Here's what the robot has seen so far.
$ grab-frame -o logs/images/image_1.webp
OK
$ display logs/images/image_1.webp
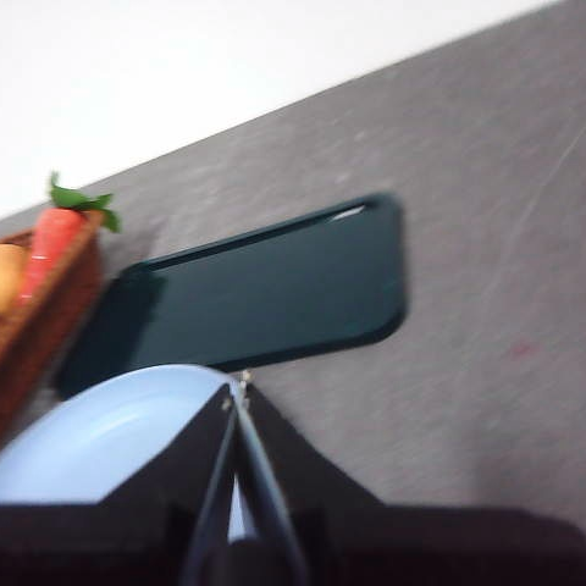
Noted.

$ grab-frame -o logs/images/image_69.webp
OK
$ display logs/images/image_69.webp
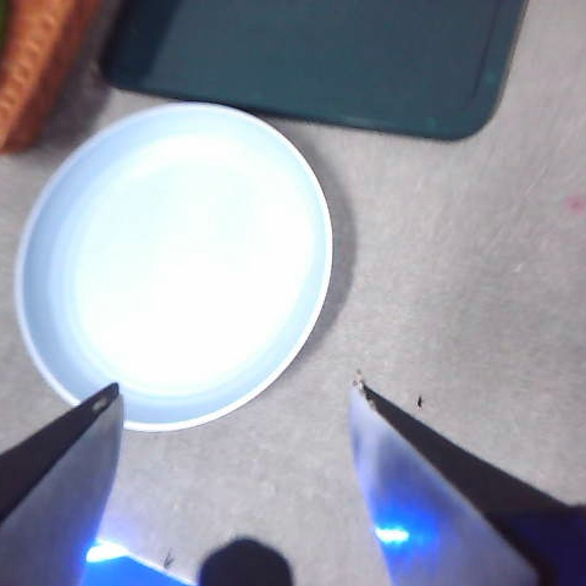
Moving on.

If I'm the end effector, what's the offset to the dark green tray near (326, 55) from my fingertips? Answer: Travel 5.6 centimeters to the right, 8.5 centimeters up and 27.6 centimeters forward.
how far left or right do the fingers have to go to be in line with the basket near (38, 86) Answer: Close to 13.0 centimeters to the left.
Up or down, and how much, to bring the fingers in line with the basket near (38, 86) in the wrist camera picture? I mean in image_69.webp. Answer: 6.6 centimeters up relative to the gripper axis.
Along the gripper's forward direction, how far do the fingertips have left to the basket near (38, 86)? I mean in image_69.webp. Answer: That'd be 28.3 centimeters.
